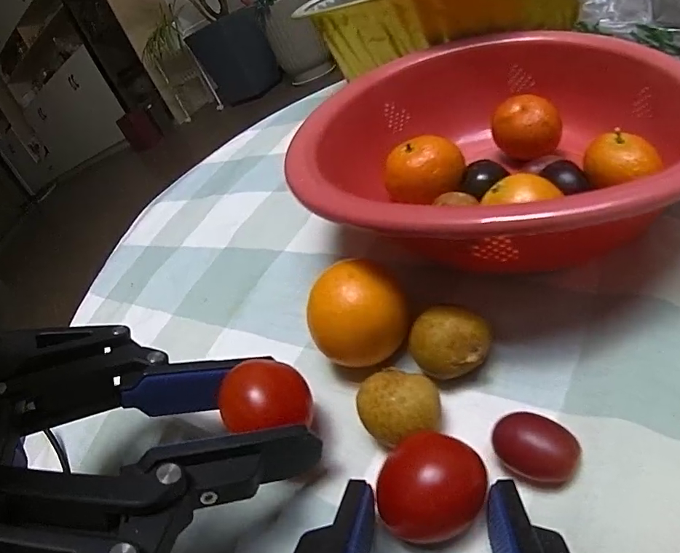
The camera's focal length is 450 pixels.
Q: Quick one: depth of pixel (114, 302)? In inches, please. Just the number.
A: 12.1
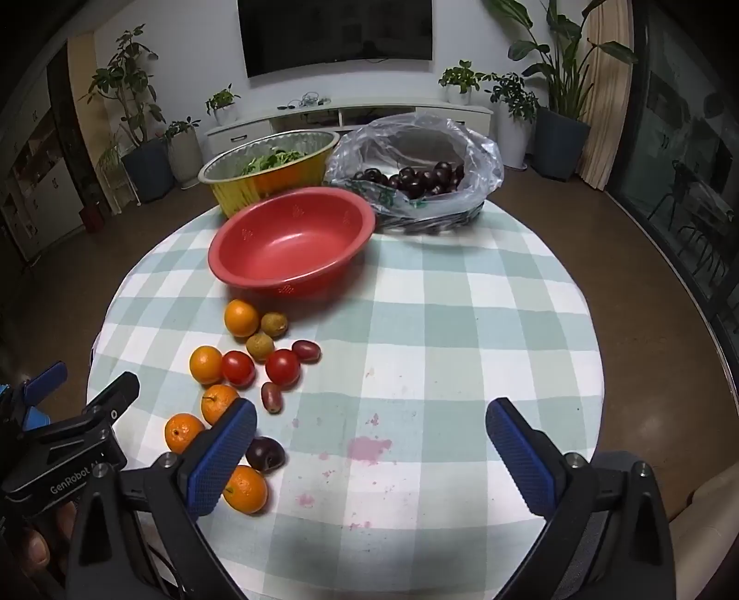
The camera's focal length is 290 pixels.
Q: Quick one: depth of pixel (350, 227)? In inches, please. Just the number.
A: 13.5
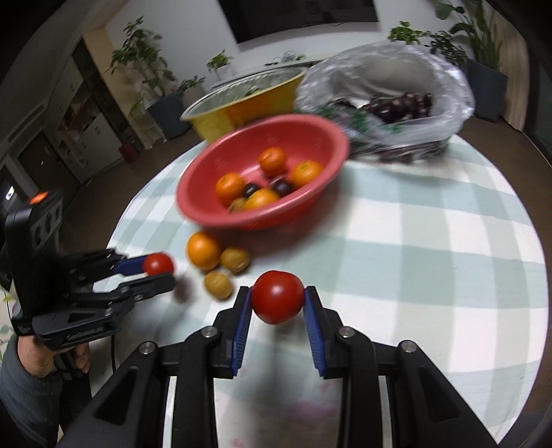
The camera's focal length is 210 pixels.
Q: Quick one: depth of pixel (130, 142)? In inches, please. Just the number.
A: 89.1
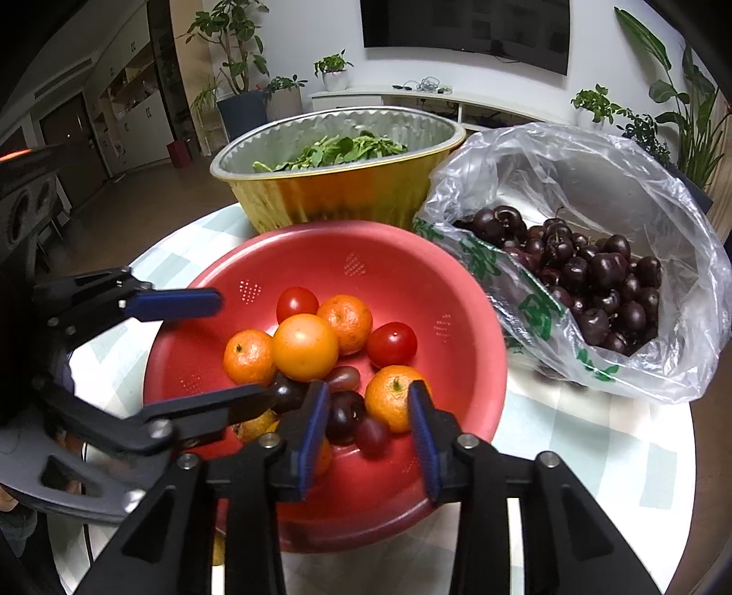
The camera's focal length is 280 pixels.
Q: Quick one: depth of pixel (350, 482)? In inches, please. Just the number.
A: 5.0
